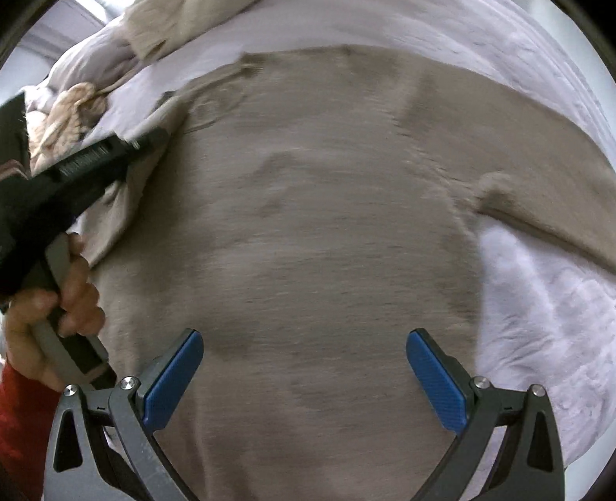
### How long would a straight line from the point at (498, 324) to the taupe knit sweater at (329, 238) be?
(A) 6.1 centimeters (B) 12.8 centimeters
(B)

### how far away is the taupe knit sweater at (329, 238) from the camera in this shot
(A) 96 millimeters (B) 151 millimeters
(B)

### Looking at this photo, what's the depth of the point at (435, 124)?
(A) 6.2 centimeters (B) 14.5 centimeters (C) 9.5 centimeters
(B)

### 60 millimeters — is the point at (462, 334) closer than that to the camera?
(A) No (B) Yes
(A)

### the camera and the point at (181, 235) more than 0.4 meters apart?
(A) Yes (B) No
(B)

